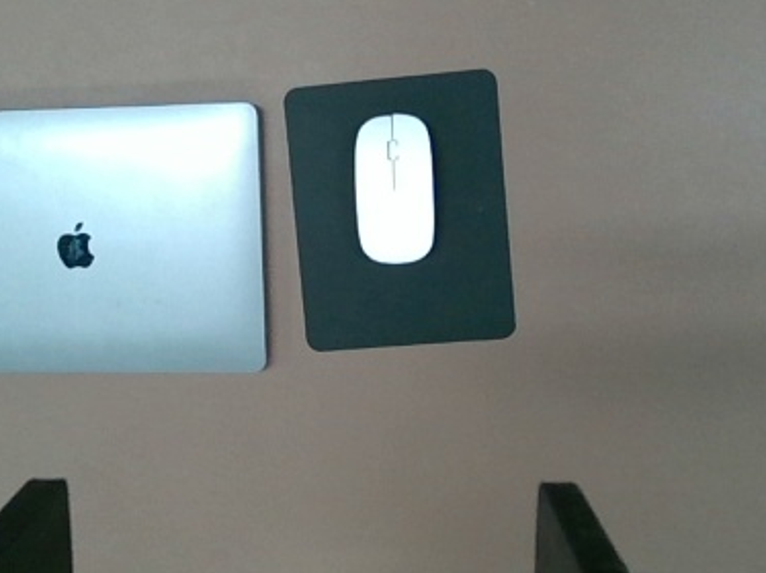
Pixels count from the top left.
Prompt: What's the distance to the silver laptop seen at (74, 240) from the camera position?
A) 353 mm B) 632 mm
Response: B

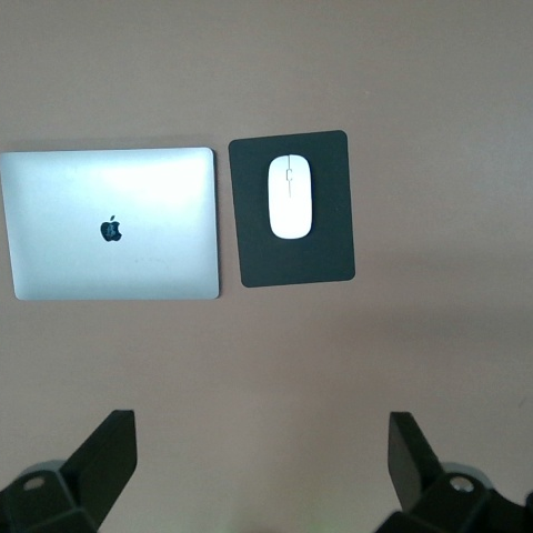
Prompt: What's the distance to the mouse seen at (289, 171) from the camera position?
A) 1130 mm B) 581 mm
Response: B

